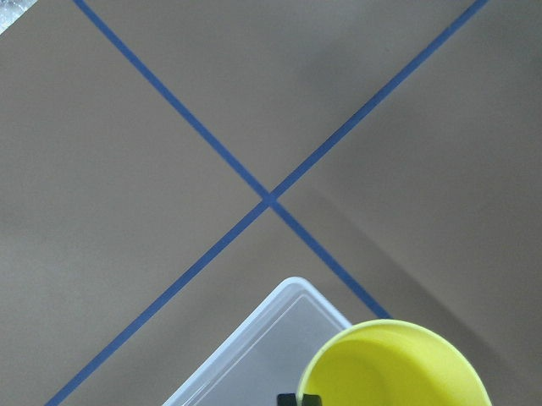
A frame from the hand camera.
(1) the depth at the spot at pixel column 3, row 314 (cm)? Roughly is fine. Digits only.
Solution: 43
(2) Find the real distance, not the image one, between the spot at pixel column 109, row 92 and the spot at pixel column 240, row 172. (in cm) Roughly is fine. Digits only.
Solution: 19
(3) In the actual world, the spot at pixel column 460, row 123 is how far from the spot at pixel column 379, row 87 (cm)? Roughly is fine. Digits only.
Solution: 9
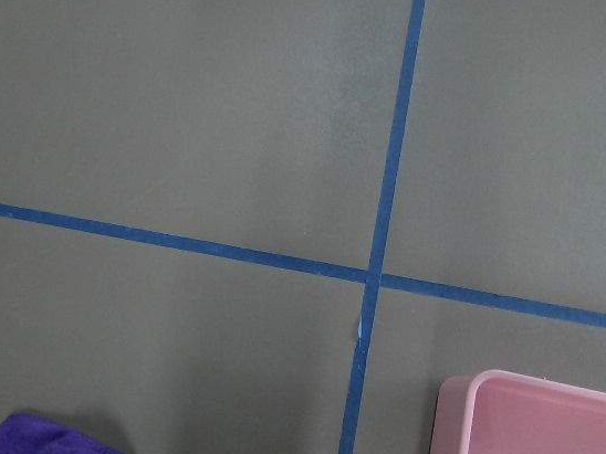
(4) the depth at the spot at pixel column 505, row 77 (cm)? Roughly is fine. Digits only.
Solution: 41
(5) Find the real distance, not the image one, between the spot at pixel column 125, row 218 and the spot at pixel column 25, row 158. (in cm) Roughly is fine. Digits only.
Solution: 10
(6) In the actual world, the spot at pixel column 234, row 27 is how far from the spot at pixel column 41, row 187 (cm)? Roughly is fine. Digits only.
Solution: 21
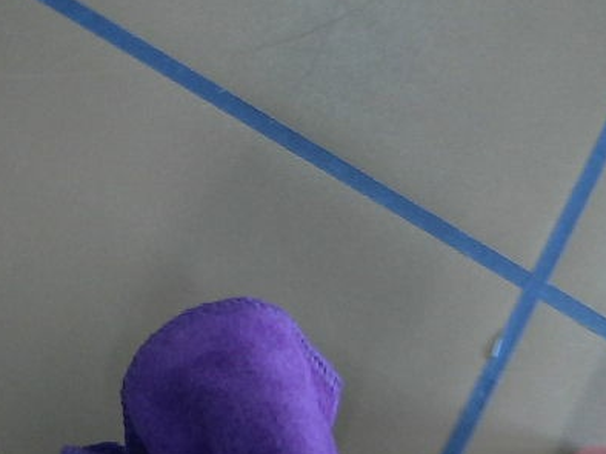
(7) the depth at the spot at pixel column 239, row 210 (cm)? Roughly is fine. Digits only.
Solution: 35
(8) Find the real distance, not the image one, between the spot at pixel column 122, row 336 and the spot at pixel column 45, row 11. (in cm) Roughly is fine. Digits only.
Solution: 16
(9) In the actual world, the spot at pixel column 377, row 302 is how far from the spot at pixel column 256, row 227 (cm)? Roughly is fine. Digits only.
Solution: 7
